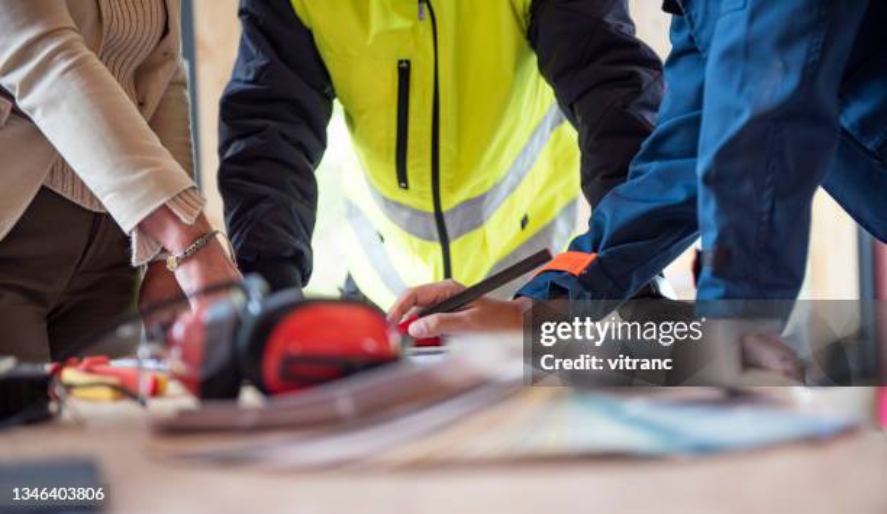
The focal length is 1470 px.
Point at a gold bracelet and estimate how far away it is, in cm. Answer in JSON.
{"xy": [190, 249], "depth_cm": 129.3}
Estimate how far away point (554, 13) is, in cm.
165.9
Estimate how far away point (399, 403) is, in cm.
84.7
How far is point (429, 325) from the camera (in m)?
1.340
